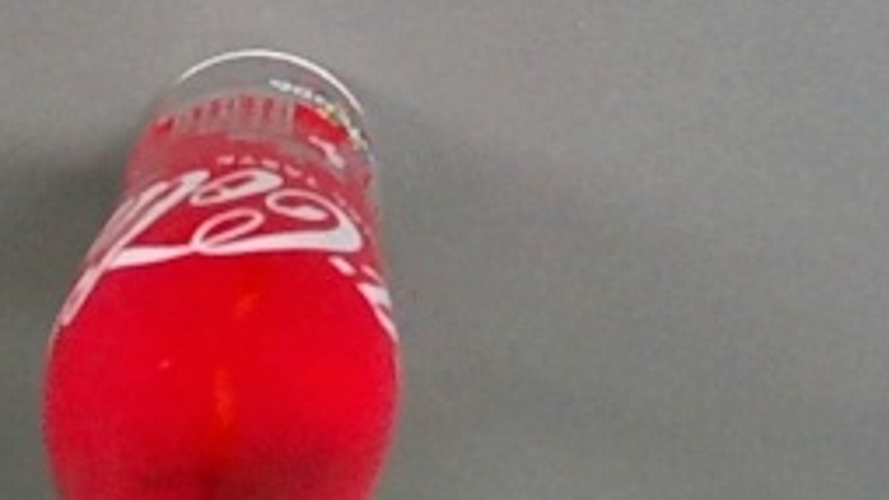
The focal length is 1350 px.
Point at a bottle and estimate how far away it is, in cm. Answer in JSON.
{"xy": [222, 347], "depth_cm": 17.2}
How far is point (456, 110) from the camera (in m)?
0.299
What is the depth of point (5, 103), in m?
0.299
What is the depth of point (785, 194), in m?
0.303
